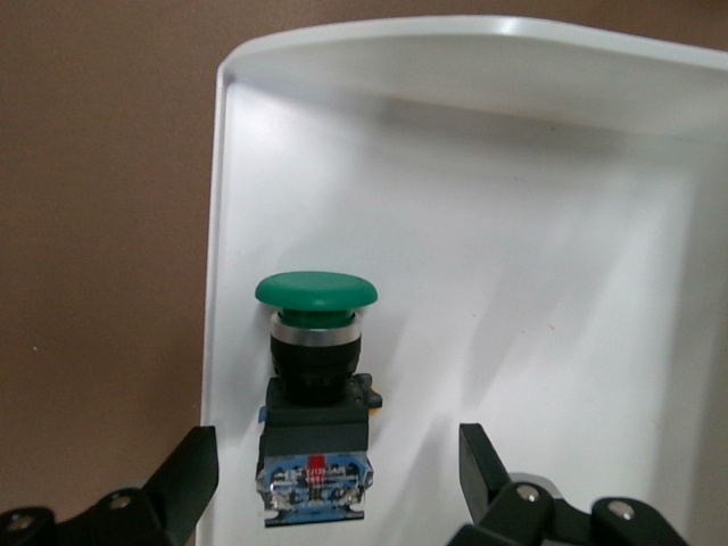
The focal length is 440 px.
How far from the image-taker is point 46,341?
0.220m

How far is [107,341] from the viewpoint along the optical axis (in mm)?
225

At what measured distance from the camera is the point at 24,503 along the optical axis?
8.99 inches

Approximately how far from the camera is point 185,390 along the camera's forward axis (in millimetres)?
236

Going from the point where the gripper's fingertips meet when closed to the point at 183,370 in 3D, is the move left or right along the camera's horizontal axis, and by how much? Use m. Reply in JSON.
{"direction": "left", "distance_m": 0.087}

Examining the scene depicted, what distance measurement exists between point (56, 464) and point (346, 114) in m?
0.236

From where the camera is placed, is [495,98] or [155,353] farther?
[155,353]

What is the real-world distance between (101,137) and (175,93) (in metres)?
0.041

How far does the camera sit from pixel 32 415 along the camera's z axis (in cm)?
22.3

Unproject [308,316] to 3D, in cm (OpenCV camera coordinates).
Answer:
(-1.7, 1.2, 12.9)

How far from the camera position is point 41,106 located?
0.675ft

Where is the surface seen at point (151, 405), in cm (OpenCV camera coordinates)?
(-11.5, 7.0, 23.4)

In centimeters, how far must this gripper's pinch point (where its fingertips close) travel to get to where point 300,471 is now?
3.3

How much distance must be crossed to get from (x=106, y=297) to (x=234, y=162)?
9.6 centimetres

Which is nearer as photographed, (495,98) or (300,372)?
(300,372)

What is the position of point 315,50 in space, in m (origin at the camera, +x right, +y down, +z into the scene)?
(-0.016, -0.070, 0.137)

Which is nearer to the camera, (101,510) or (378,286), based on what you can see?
(101,510)

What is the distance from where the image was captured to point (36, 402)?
0.731ft

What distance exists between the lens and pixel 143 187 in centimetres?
21.9

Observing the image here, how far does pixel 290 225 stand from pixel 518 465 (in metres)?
0.195

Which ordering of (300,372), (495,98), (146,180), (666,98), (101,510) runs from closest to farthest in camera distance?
(101,510) → (300,372) → (666,98) → (495,98) → (146,180)

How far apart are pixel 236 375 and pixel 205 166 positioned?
0.349 ft

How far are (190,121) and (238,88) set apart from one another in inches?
1.30

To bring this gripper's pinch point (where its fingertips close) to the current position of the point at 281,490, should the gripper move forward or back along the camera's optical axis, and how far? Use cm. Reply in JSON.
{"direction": "back", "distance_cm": 3.1}

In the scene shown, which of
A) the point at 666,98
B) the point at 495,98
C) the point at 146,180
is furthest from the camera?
the point at 146,180

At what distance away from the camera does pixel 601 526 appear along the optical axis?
9.5 centimetres

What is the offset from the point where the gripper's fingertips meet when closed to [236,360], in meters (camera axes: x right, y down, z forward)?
(-0.047, -0.022, 0.032)
